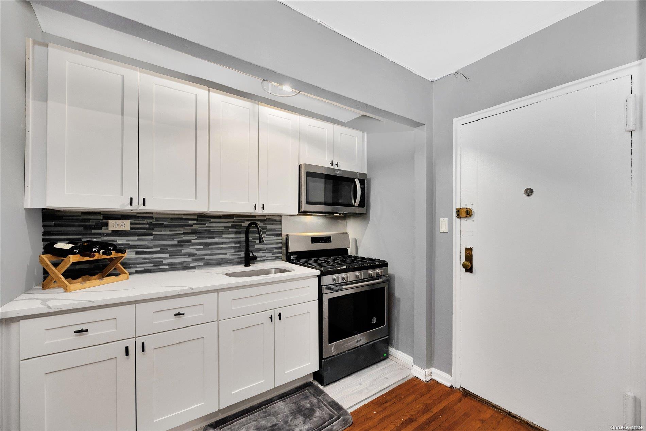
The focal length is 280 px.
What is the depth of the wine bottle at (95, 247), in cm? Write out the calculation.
Opposite edges: (77, 244), (112, 252)
Actual size ≈ 20.7 cm
Apparent size = √((112 - 77)² + (252 - 244)²) = 36 px
Distance from the camera = focal length · actual size / apparent size = 280 · 20.7 / 36 = 161.0 cm
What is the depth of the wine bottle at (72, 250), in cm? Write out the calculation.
Opposite edges: (43, 247), (94, 255)
Actual size ≈ 29.2 cm
Apparent size = √((94 - 43)² + (255 - 247)²) = 52 px
Distance from the camera = focal length · actual size / apparent size = 280 · 29.2 / 52 = 157.2 cm
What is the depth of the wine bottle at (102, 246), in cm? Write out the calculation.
Opposite edges: (79, 243), (126, 251)
Actual size ≈ 29.9 cm
Apparent size = √((126 - 79)² + (251 - 243)²) = 48 px
Distance from the camera = focal length · actual size / apparent size = 280 · 29.9 / 48 = 174.4 cm
